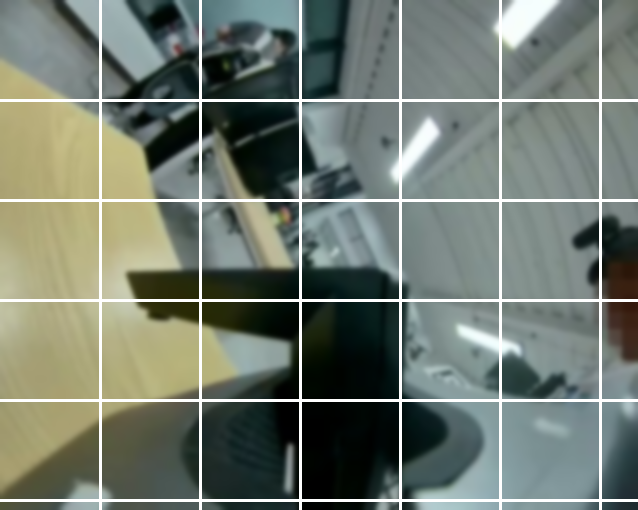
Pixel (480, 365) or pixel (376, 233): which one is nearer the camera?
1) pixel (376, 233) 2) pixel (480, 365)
2)
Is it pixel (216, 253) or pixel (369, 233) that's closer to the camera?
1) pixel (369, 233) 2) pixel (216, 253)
2)
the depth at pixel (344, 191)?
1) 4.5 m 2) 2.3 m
1)
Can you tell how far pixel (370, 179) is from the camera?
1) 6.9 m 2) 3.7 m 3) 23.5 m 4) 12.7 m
2)
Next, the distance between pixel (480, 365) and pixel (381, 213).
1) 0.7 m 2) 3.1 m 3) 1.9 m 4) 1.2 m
2)
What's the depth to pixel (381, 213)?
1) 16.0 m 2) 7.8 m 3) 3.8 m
3)
